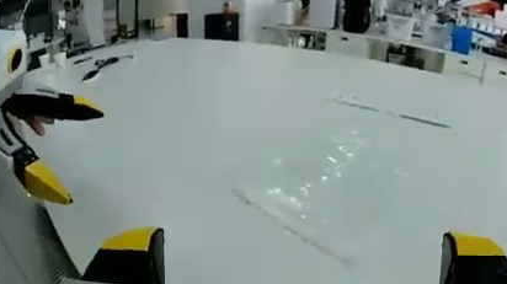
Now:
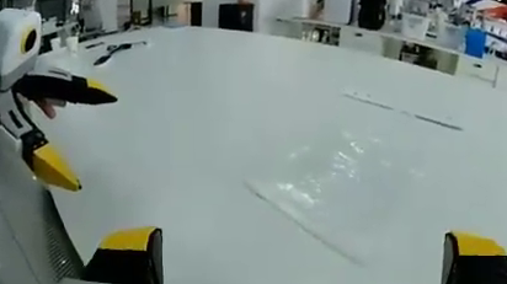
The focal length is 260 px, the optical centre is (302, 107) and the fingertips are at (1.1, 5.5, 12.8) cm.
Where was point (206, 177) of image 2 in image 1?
[195, 186]
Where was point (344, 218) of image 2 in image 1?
[333, 220]
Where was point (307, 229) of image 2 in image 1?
[295, 231]
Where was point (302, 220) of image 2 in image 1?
[290, 223]
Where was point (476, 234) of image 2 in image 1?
[474, 234]
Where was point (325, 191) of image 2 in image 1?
[313, 194]
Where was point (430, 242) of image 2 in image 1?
[421, 241]
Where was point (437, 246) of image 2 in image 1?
[432, 246]
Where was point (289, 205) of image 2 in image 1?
[277, 210]
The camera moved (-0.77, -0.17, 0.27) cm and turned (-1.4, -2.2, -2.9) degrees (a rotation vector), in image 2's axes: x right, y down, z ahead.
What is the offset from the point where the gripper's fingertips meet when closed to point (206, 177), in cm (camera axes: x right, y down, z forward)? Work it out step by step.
In image 1: (195, 186)
Lens distortion: too large to triangulate
Depth ≈ 29.6 cm
Right of the camera ≈ -11.8 cm
Down from the camera ≈ 8.6 cm
Offset = (right, down, depth) - fingertips = (-11.8, 8.6, 29.6) - (1.1, 5.5, 12.8) = (-12.9, 3.1, 16.8) cm
Would the fingertips close on that exact spot? no
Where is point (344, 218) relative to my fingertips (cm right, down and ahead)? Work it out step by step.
In image 1: (333, 220)
Lens distortion: small
Corrected for the turn = (333, 220) rotated by (1.4, 2.2, 2.9) degrees = (337, 215)
Disparity in x = 337 - 344 = -7 px, too small to triangulate
Depth ≈ 25.9 cm
Right of the camera ≈ 4.6 cm
Down from the camera ≈ 11.9 cm
Offset = (right, down, depth) - fingertips = (4.6, 11.9, 25.9) - (1.1, 5.5, 12.8) = (3.5, 6.4, 13.1) cm
Would the fingertips close on that exact spot? no
